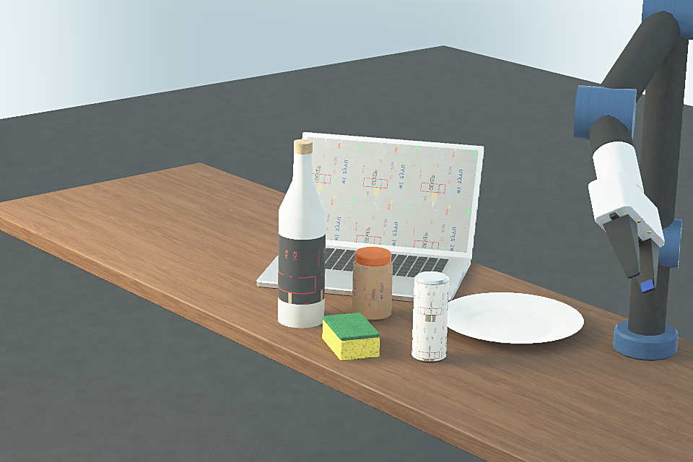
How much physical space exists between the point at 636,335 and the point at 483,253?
3.266 meters

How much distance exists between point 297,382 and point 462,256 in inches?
71.06

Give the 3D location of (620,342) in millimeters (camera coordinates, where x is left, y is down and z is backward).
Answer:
(-428, 174, -2760)

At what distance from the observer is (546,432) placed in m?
2.480

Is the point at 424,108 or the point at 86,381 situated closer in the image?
the point at 86,381

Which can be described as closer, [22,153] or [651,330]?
[651,330]

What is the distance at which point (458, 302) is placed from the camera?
292.8 cm

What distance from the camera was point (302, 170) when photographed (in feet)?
9.164

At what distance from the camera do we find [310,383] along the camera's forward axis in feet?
16.067

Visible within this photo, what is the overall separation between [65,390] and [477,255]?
1.719m

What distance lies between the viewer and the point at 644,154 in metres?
2.682

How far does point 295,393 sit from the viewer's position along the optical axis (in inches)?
190.06

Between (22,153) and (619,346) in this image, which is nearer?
(619,346)

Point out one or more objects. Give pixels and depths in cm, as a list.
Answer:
- plate (512,317): 290.3 cm
- sponge (351,336): 271.1 cm

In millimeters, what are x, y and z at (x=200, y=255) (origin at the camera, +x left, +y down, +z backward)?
(264, 44, -3189)

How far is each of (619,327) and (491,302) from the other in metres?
0.251

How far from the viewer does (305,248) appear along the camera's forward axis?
2.810m

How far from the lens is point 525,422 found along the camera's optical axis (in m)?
2.512
